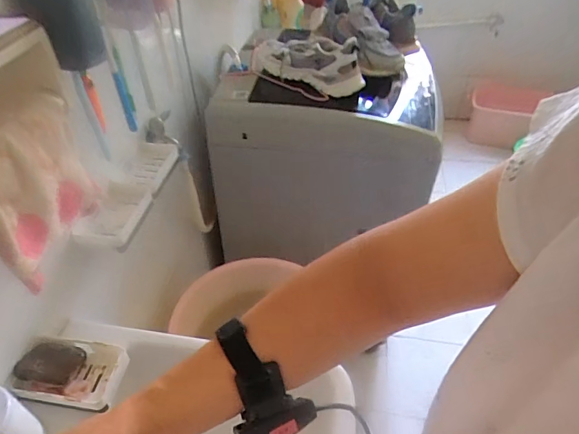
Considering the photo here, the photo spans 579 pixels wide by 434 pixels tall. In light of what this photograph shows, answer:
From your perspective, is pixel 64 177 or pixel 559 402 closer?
pixel 559 402

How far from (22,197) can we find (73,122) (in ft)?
0.422

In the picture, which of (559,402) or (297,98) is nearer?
(559,402)

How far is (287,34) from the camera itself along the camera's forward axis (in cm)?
97.9

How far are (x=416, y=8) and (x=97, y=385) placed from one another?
3.200 feet

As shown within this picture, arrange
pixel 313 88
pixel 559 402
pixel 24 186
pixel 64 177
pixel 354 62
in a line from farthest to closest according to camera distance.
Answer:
pixel 313 88 > pixel 354 62 > pixel 64 177 > pixel 24 186 > pixel 559 402

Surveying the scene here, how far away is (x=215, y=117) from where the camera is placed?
1164 mm

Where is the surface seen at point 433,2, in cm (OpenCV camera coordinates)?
(32.7, -49.0, 101.6)

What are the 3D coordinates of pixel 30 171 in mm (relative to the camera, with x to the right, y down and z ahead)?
(-270, -47, 425)

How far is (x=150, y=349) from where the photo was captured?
61.0cm

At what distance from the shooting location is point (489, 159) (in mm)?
1121

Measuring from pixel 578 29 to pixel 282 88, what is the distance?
0.843 meters

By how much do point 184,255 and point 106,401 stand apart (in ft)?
2.261

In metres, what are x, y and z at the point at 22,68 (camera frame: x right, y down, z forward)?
(-0.258, -0.143, 0.397)

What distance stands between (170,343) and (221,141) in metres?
0.727

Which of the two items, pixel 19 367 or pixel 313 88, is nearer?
pixel 19 367

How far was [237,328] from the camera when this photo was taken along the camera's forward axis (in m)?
0.346

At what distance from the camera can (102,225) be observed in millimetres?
679

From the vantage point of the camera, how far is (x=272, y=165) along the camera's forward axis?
1.324 m

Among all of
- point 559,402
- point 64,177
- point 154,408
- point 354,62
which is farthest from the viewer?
point 354,62

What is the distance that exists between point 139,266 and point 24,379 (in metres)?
0.639

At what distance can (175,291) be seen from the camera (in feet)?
4.092

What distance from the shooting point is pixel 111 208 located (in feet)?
2.344
